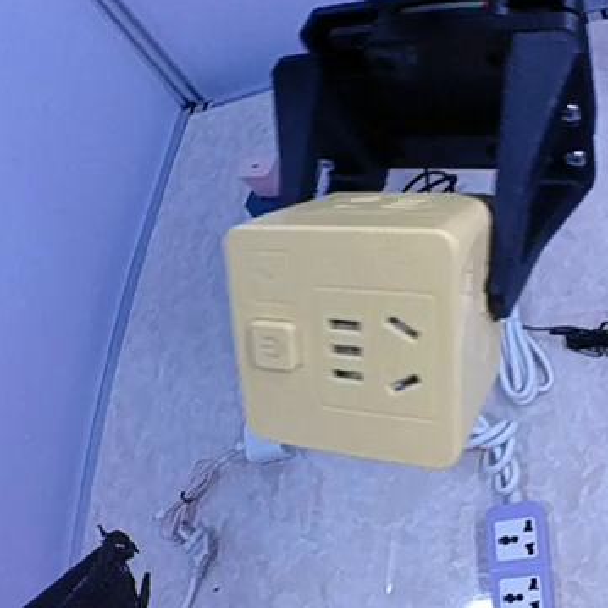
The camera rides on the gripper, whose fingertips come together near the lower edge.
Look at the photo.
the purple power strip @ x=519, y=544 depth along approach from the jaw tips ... 25 centimetres.
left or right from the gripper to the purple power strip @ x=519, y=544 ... Right.
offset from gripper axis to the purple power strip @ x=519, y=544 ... 11 centimetres right, 30 centimetres down.
